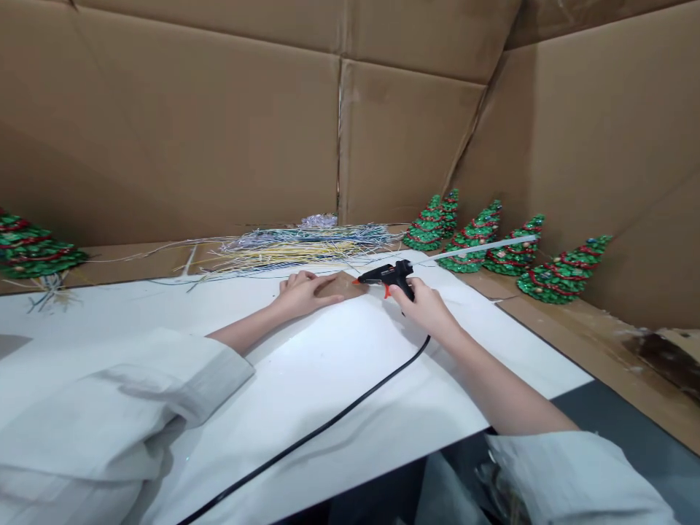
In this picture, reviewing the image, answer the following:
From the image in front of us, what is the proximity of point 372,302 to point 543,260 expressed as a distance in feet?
1.375

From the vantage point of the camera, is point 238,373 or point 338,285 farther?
point 338,285

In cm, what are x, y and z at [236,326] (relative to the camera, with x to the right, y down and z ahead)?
(-14.3, 10.8, 29.7)

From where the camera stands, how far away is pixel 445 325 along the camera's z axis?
0.264m

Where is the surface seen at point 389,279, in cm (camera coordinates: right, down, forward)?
(6.0, 3.4, 34.0)

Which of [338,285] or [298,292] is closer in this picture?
[298,292]

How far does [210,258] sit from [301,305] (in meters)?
0.283

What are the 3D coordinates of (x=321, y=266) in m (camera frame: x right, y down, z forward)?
(-0.059, 0.011, 0.492)

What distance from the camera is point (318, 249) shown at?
1.713 ft

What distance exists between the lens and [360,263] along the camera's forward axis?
1.668 ft

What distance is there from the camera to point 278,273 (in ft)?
1.547

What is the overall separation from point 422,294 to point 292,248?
0.333 meters

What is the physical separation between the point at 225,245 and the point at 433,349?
1.638 feet

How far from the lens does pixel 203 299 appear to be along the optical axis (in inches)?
15.38

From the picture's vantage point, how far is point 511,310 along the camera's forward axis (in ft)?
1.279

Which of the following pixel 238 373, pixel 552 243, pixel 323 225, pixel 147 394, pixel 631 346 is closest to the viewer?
pixel 147 394

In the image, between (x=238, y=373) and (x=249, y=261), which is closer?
(x=238, y=373)

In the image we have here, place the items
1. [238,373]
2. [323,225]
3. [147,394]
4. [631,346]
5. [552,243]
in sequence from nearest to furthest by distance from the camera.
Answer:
[147,394] → [238,373] → [631,346] → [552,243] → [323,225]

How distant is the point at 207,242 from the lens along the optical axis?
0.553 m

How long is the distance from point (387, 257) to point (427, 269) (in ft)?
0.323

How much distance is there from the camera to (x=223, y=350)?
26.2 cm

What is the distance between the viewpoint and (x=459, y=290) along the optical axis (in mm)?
440

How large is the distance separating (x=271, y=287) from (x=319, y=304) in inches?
4.53
